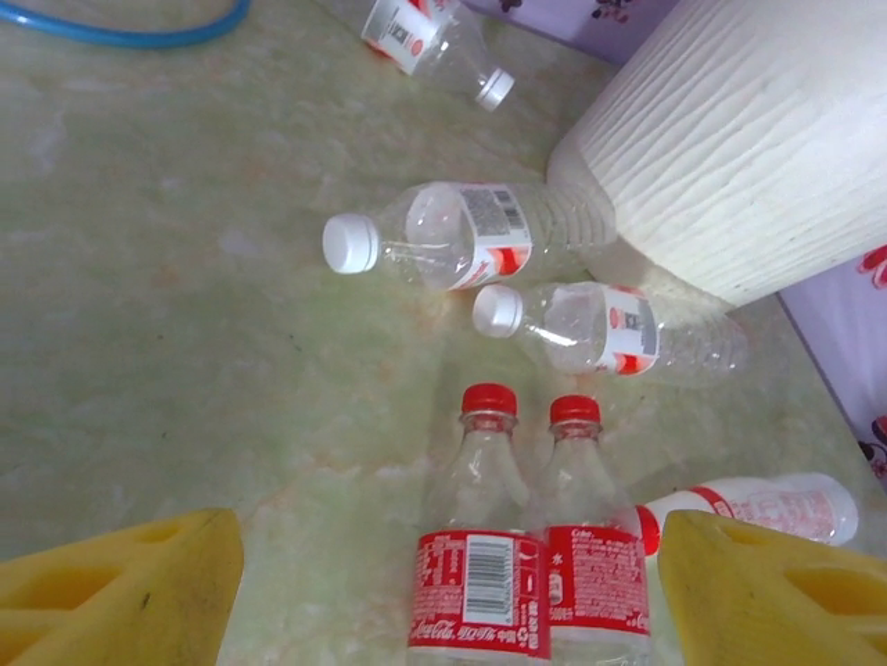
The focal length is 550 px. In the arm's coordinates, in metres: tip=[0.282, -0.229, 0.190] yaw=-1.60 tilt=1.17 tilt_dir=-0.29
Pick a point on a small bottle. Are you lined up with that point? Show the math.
Small bottle: pixel (589, 326)
Going straight down, the gripper lands at: (226, 604)
Gap right in the picture ≈ 0.173 m
Gap up in the picture ≈ 0.167 m
Picture right, in the arm's axes = (cos(yaw), sin(yaw)) = (cos(-1.60), sin(-1.60)) = (-0.029, -1.000)
Picture up, in the arm's axes = (-sin(yaw), cos(yaw)) = (1.000, -0.029)
Move = gap right × picture right + gap up × picture up = 0.173 × (-0.029, -1.000) + 0.167 × (1.000, -0.029) = (0.162, -0.178) m
Target = tip + move = (0.282, -0.229) + (0.162, -0.178) = (0.444, -0.407) m
Length of the move = √(0.162² + (-0.178)²) = 0.241 m
Lined up (within 0.02 m)? 0.241 ≥ 0.02, so no
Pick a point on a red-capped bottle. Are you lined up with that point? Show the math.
Red-capped bottle: pixel (599, 613)
Going straight down, the gripper lands at: (226, 604)
Gap right in the picture ≈ 0.151 m
Gap up in the picture ≈ 0.002 m
Picture right, in the arm's axes = (cos(yaw), sin(yaw)) = (cos(-1.60), sin(-1.60)) = (-0.029, -1.000)
Picture up, in the arm's axes = (-sin(yaw), cos(yaw)) = (1.000, -0.029)
Move = gap right × picture right + gap up × picture up = 0.151 × (-0.029, -1.000) + 0.002 × (1.000, -0.029) = (-0.002, -0.151) m
Target = tip + move = (0.282, -0.229) + (-0.002, -0.151) = (0.280, -0.380) m
Length of the move = √((-0.002)² + (-0.151)²) = 0.151 m
Lined up (within 0.02 m)? 0.151 ≥ 0.02, so no
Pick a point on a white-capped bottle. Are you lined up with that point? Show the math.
White-capped bottle: pixel (448, 235)
Going straight down, the gripper lands at: (226, 604)
Gap right in the picture ≈ 0.067 m
Gap up in the picture ≈ 0.191 m
Picture right, in the arm's axes = (cos(yaw), sin(yaw)) = (cos(-1.60), sin(-1.60)) = (-0.029, -1.000)
Picture up, in the arm's axes = (-sin(yaw), cos(yaw)) = (1.000, -0.029)
Move = gap right × picture right + gap up × picture up = 0.067 × (-0.029, -1.000) + 0.191 × (1.000, -0.029) = (0.189, -0.073) m
Target = tip + move = (0.282, -0.229) + (0.189, -0.073) = (0.471, -0.302) m
Length of the move = √(0.189² + (-0.073)²) = 0.203 m
Lined up (within 0.02 m)? 0.203 ≥ 0.02, so no
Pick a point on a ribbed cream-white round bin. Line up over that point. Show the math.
Ribbed cream-white round bin: pixel (735, 144)
Going straight down, the gripper lands at: (226, 604)
Gap right in the picture ≈ 0.229 m
Gap up in the picture ≈ 0.276 m
Picture right, in the arm's axes = (cos(yaw), sin(yaw)) = (cos(-1.60), sin(-1.60)) = (-0.029, -1.000)
Picture up, in the arm's axes = (-sin(yaw), cos(yaw)) = (1.000, -0.029)
Move = gap right × picture right + gap up × picture up = 0.229 × (-0.029, -1.000) + 0.276 × (1.000, -0.029) = (0.269, -0.237) m
Target = tip + move = (0.282, -0.229) + (0.269, -0.237) = (0.551, -0.466) m
Length of the move = √(0.269² + (-0.237)²) = 0.359 m
Lined up already (within 0.02 m)? 0.359 ≥ 0.02, so no
